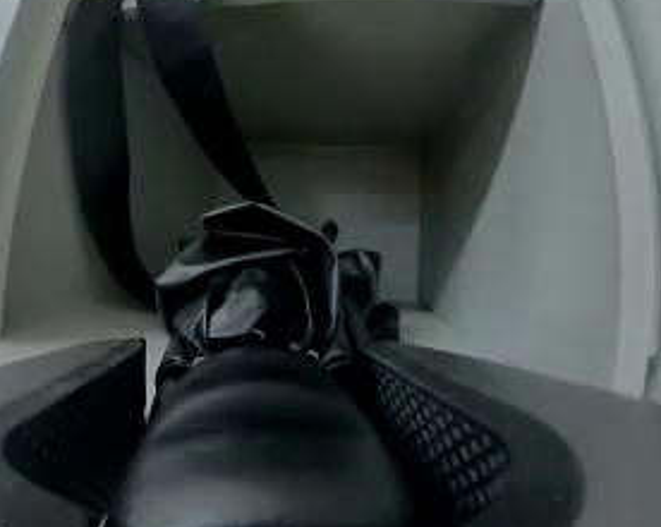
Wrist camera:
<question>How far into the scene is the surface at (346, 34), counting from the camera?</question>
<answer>~177 mm</answer>
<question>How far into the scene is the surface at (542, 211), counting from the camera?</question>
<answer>~174 mm</answer>
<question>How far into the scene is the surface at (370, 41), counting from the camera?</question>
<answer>~186 mm</answer>
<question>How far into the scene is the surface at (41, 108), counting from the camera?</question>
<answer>~129 mm</answer>
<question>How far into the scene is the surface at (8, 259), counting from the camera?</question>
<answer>~126 mm</answer>
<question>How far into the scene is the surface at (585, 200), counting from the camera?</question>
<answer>~137 mm</answer>
